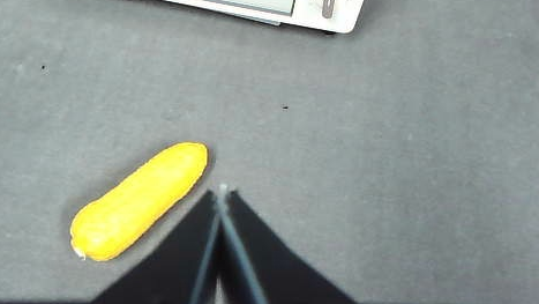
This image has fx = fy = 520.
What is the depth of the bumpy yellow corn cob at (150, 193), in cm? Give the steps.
True span: about 13.3 cm
Opposite edges: (75, 250), (207, 151)
Span in pixels = sqrt((207 - 75)^2 + (250 - 151)^2) = 165 px
Distance from the camera = focal length * true span / span in pixels = 520 * 13.3 / 165 = 41.9 cm
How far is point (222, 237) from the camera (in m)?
0.110
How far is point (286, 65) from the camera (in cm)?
54.6
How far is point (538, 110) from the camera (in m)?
0.531
